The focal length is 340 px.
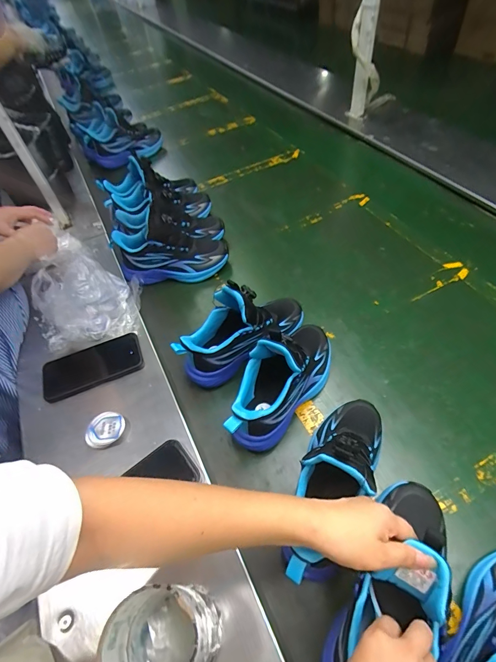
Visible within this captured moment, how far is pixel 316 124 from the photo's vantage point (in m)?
1.102

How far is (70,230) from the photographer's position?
89.1cm

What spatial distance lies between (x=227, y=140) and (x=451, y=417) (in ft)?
3.534

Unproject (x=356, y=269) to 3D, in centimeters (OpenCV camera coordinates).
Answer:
(22.9, -13.0, 72.0)

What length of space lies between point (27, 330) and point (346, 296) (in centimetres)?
62.3

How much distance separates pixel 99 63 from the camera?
192.1 cm

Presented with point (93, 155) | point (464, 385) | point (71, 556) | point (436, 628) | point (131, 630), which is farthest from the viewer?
point (93, 155)

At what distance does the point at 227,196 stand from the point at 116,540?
0.903 m

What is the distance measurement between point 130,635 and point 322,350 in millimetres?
418

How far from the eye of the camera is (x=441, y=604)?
0.291 meters

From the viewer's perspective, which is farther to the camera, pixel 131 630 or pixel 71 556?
pixel 131 630

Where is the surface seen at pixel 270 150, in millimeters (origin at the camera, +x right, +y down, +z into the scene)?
(76, -599, 1129)

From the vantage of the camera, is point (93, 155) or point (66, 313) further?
point (93, 155)

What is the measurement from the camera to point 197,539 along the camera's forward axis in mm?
266

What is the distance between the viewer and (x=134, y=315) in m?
0.660

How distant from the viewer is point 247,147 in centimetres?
111.7

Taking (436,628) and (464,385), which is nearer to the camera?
(436,628)

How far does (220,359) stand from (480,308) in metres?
0.484

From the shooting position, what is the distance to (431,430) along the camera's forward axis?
0.499 metres

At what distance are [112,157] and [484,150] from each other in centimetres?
112.0

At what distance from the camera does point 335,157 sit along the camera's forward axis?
3.666 feet

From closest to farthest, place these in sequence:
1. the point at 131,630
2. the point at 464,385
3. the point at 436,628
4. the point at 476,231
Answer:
the point at 436,628 < the point at 131,630 < the point at 464,385 < the point at 476,231

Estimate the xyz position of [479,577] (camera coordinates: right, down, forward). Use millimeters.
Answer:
(258, 275, 380)
